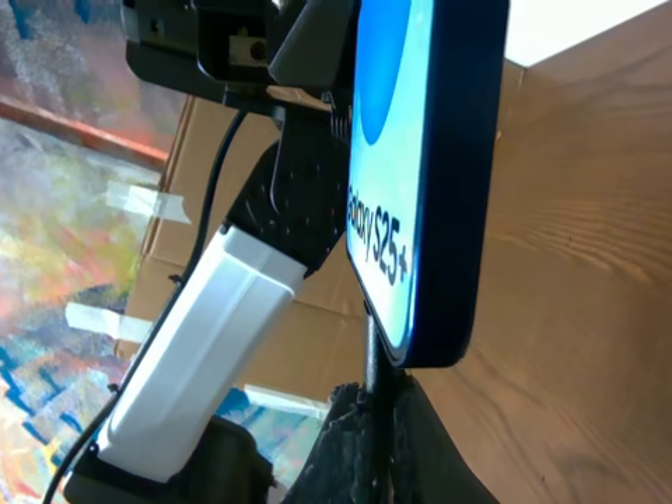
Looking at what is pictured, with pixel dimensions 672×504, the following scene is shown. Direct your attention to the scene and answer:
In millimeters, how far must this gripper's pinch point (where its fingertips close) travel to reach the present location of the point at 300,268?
153

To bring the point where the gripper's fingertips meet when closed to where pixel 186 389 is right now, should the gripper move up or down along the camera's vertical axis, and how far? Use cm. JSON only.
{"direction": "down", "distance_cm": 4.5}

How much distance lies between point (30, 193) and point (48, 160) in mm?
74

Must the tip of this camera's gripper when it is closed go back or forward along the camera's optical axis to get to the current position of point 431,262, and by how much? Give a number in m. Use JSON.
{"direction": "back", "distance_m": 0.046}

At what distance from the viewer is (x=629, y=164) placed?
0.518 metres

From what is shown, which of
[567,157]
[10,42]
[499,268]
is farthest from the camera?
[10,42]

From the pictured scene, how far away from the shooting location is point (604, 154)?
0.570 meters

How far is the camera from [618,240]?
0.499m

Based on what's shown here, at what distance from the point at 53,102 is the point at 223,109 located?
322 mm

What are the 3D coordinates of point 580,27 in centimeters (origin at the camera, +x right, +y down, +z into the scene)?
(38.6, -35.5, 68.5)

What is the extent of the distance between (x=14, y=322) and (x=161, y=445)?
33.32 inches

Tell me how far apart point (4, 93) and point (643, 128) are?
1.068 meters

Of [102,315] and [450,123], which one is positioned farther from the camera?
[102,315]

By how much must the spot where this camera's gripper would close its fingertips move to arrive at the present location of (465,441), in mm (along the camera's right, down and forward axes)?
(195, 259, 594)

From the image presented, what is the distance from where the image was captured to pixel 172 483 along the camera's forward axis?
0.297 meters

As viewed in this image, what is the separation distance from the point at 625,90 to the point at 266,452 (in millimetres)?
970

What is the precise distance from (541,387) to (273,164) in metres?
0.485

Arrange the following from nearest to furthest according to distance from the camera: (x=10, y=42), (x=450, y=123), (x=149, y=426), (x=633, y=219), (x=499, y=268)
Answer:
(x=450, y=123) < (x=149, y=426) < (x=633, y=219) < (x=499, y=268) < (x=10, y=42)

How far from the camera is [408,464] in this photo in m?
0.061

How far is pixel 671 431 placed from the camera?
370 mm

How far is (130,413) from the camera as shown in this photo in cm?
27.3

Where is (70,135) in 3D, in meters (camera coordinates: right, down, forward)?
(-0.511, -0.226, 0.908)

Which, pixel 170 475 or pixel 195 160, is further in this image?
pixel 195 160

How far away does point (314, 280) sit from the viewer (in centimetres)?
95.3

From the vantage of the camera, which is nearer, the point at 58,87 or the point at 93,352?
the point at 58,87

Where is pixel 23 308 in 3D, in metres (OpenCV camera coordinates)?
(-0.619, 0.112, 0.939)

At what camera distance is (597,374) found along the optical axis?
0.471m
